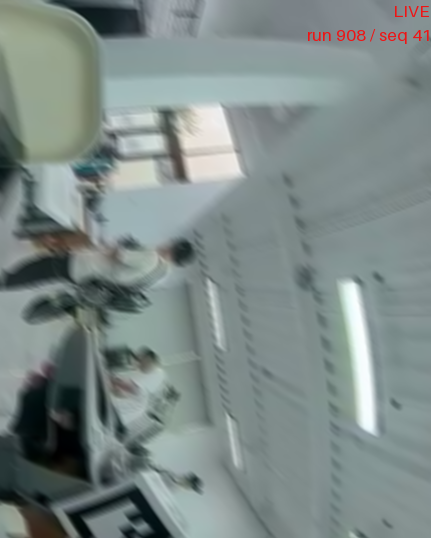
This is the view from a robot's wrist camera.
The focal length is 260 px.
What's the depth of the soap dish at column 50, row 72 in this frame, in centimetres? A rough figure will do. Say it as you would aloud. Eight centimetres.
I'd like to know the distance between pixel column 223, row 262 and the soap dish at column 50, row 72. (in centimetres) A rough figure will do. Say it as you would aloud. Four hundred sixty centimetres.
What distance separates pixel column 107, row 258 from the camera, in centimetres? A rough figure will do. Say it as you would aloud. One hundred eighty-one centimetres.
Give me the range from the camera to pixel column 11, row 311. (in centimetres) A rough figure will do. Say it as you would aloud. Two hundred twenty-one centimetres.
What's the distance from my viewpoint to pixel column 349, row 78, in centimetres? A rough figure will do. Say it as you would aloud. One hundred six centimetres.
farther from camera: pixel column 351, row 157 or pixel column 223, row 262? Pixel column 223, row 262.
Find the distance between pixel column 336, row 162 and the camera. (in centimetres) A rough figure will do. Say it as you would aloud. Two hundred four centimetres.
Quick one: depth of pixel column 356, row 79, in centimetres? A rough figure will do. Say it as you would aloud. One hundred eight centimetres.
